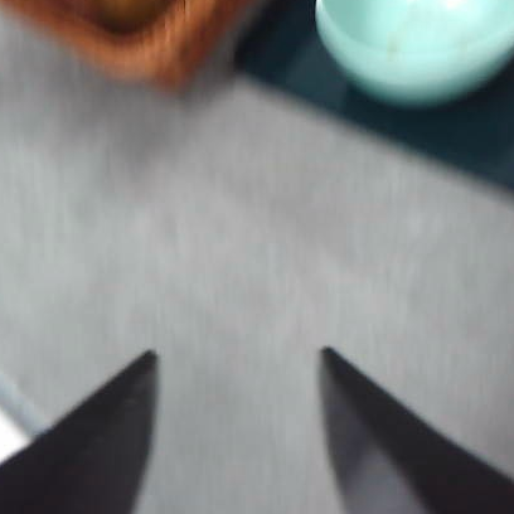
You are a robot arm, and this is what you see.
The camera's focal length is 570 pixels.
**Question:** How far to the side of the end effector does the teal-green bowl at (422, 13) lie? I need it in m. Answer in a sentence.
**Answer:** The TCP must translate sideways to align with the teal-green bowl at (422, 13), by 0.120 meters right.

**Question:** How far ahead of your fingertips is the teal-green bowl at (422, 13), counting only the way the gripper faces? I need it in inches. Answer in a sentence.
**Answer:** Along the tool axis, the teal-green bowl at (422, 13) sits beyond the tool tip by 11.3 inches.

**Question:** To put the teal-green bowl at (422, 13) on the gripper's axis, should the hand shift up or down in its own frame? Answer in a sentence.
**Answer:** In the tool frame, pointing straight at the teal-green bowl at (422, 13) requires the gripper to move up.

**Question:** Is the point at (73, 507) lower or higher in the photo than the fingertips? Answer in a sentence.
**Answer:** The point at (73, 507) is lower in the photo.

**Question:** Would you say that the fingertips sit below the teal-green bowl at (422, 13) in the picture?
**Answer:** Yes.

